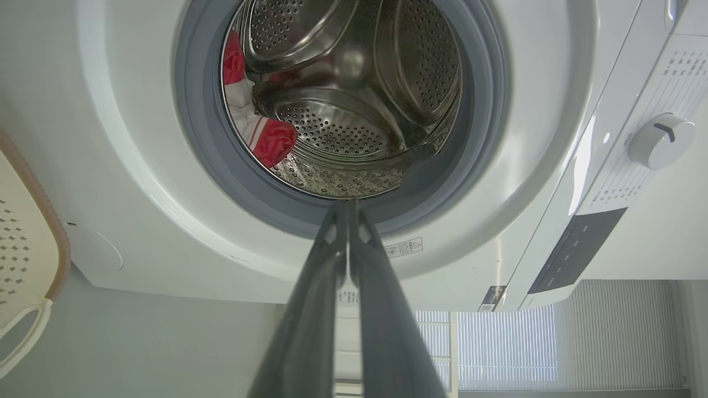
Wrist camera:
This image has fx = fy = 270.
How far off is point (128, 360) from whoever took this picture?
580 mm
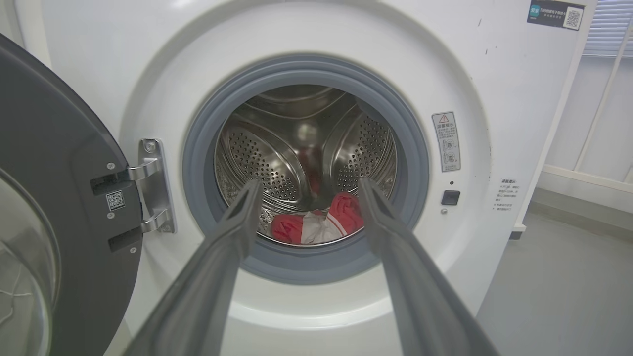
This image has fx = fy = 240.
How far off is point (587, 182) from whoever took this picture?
1334 mm
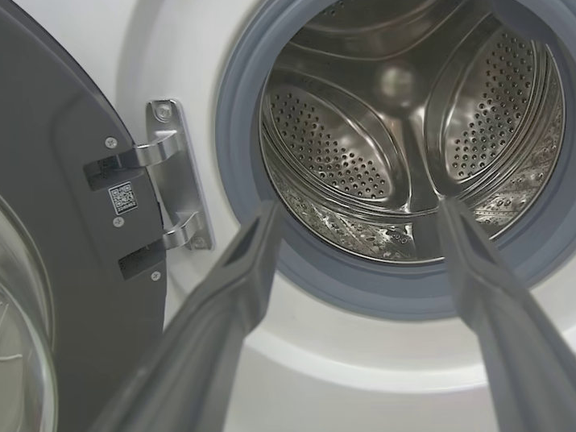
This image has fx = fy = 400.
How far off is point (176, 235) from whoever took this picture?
368 mm
